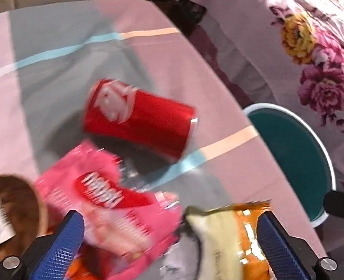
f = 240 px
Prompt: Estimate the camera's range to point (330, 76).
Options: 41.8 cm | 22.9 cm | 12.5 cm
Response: 41.8 cm

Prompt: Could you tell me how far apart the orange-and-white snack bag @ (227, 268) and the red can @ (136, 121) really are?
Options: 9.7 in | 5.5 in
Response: 5.5 in

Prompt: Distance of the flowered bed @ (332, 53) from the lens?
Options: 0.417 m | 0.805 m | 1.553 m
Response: 0.417 m

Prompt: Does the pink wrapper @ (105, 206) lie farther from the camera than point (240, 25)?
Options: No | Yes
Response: No

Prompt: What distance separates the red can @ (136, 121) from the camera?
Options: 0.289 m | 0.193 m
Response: 0.193 m

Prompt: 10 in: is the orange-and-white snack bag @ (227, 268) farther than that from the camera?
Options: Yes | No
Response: No

